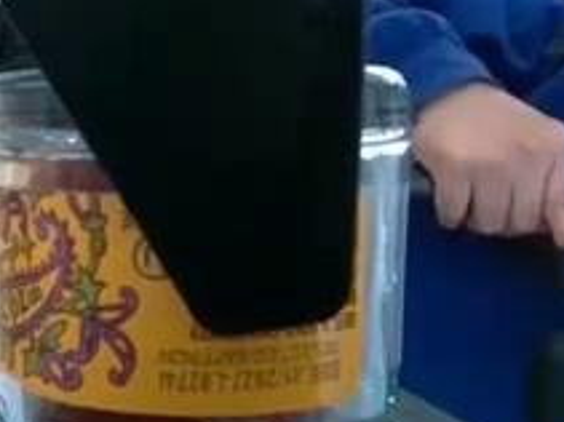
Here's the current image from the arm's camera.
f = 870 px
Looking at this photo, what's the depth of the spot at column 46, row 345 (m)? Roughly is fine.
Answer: Roughly 0.07 m.
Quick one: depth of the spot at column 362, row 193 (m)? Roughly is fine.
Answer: Approximately 0.07 m.
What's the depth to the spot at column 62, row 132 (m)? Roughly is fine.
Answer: Estimated at 0.07 m.
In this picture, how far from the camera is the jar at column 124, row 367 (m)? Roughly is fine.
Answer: 0.07 m, roughly.
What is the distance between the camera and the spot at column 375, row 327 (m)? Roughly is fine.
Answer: Depth: 0.08 m.
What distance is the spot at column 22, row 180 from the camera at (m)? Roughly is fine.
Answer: It's roughly 0.07 m from the lens.
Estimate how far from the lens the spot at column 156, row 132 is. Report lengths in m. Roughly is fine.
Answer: It's roughly 0.06 m from the lens.
